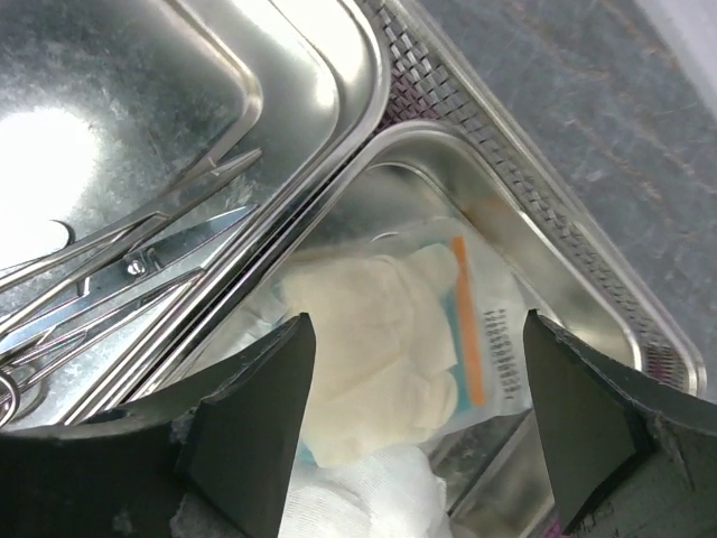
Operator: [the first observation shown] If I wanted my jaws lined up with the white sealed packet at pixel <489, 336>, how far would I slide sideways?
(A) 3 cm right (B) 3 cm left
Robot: A
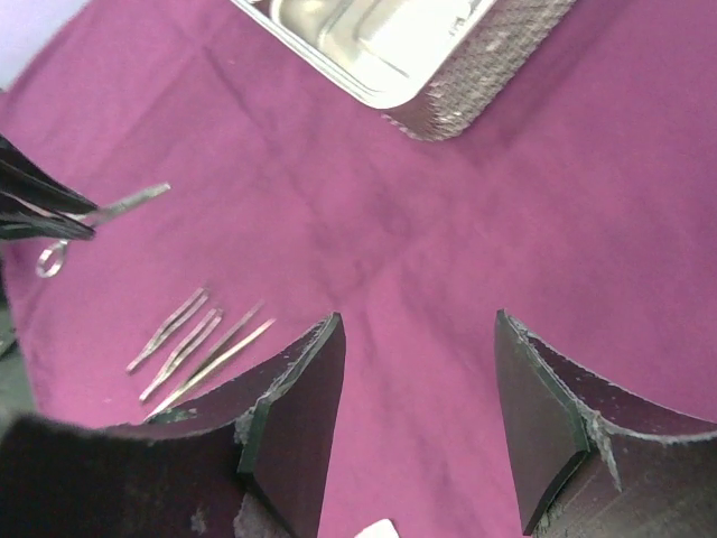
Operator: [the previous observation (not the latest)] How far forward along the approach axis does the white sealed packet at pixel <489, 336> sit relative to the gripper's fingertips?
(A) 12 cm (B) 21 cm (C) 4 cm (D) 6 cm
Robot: C
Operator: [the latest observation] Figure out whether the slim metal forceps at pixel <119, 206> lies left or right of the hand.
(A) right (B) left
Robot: B
